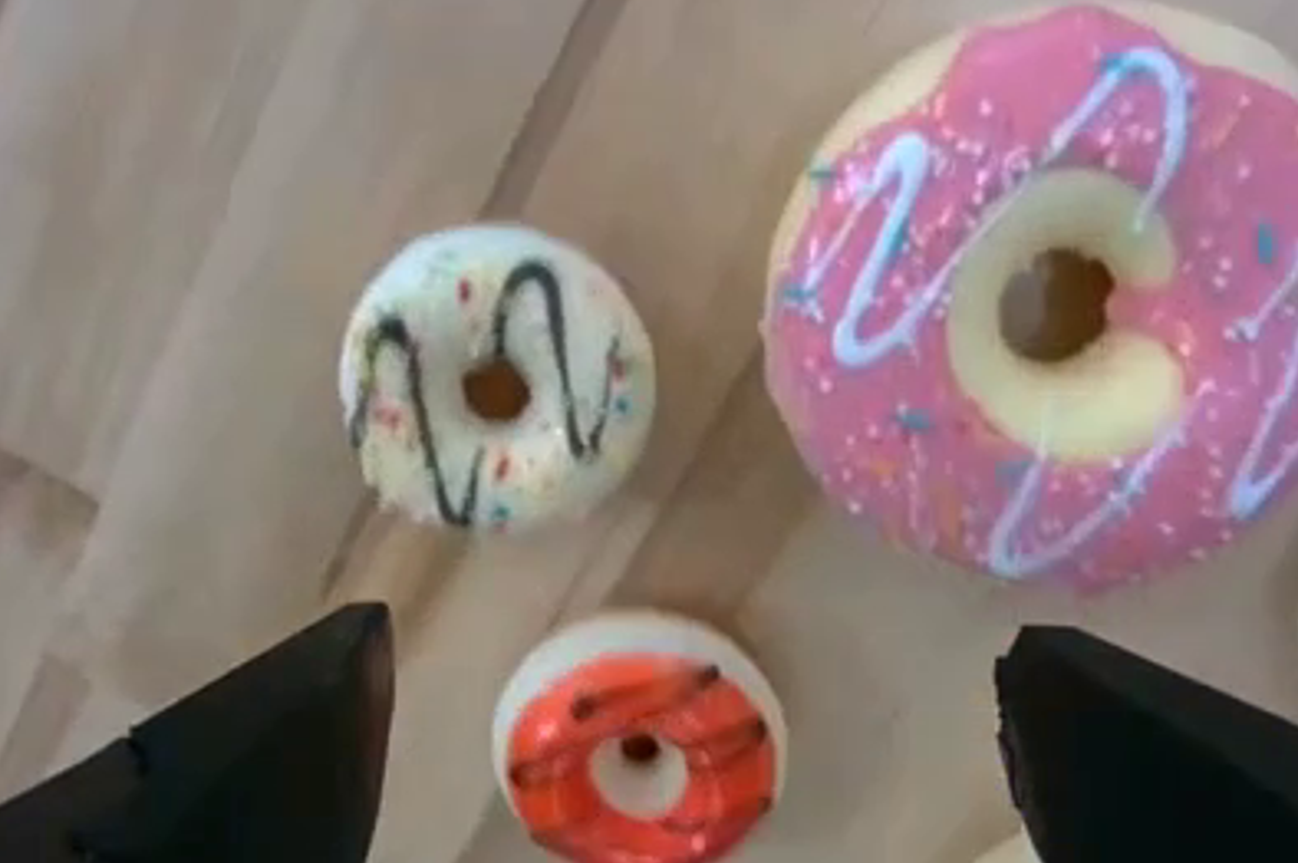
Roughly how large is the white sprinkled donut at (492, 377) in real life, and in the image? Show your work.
Physical size ≈ 4.7 cm
Edge pixels: (340, 377), (653, 377)
Apparent size = 653 - 340 = 313 px
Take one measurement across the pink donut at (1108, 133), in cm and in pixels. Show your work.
Physical size ≈ 7.6 cm
Edge pixels: (1033, 578), (1112, 4)
Apparent size = sqrt((1112 - 1033)^2 + (578 - 4)^2) = 579 px
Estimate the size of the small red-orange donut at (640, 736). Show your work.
Physical size ≈ 4.6 cm
Edge pixels: (539, 646), (735, 842)
Apparent size = sqrt((735 - 539)^2 + (842 - 646)^2) = 277 px
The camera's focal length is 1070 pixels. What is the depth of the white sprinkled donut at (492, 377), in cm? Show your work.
Depth = focal length * physical size / apparent size = 1070 * 4.7 / 313 = 16.1 cm
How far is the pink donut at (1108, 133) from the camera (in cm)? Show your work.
Depth = focal length * physical size / apparent size = 1070 * 7.6 / 579 = 14.0 cm
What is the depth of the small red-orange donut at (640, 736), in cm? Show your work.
Depth = focal length * physical size / apparent size = 1070 * 4.6 / 277 = 17.8 cm
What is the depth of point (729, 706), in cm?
17.2
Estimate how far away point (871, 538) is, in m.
0.181
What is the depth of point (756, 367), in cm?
17.4
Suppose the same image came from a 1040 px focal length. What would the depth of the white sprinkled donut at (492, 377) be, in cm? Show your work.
Depth = focal length * physical size / apparent size = 1040 * 4.7 / 313 = 15.6 cm
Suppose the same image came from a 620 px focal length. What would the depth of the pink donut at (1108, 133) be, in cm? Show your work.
Depth = focal length * physical size / apparent size = 620 * 7.6 / 579 = 8.1 cm
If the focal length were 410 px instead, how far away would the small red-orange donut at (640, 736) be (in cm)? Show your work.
Depth = focal length * physical size / apparent size = 410 * 4.6 / 277 = 6.8 cm
